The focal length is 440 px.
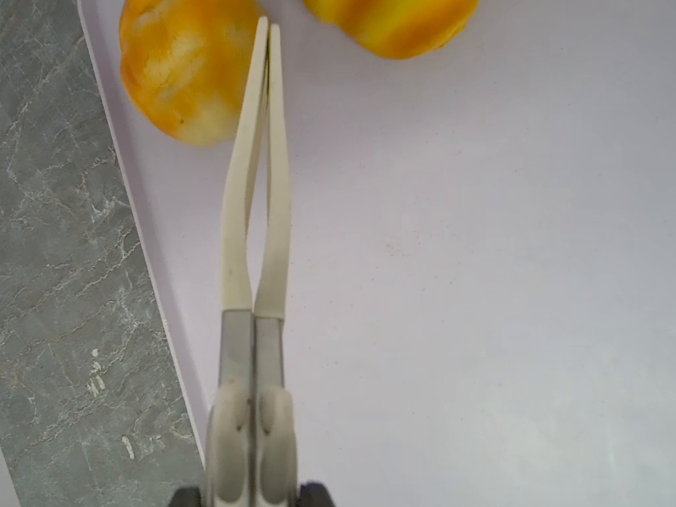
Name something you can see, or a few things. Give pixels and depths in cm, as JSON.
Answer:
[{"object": "flat lilac plastic tray", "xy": [560, 283], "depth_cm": 20.3}, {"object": "pale orange-and-cream round toy bun", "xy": [189, 47], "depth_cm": 17.8}]

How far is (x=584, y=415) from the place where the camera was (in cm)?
21.0

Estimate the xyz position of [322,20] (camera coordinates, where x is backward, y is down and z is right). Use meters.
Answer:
(-0.185, -0.088, -0.008)

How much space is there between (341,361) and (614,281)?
4.56 inches

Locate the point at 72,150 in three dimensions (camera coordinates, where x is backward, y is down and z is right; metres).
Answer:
(-0.267, -0.065, -0.176)

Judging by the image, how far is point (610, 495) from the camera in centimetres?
21.3

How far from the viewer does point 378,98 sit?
20.8 centimetres

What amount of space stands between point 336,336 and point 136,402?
0.522 feet

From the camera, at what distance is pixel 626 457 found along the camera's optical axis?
20.9 cm

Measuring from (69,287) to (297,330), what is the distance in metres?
0.18

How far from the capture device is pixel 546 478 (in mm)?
219

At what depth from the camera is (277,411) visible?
0.08m

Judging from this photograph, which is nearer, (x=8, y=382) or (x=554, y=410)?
(x=554, y=410)

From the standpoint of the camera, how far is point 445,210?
209 millimetres

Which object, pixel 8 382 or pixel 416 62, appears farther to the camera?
pixel 8 382

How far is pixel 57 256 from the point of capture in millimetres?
288

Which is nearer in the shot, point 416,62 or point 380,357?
point 416,62

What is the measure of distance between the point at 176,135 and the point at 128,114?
6.6 cm
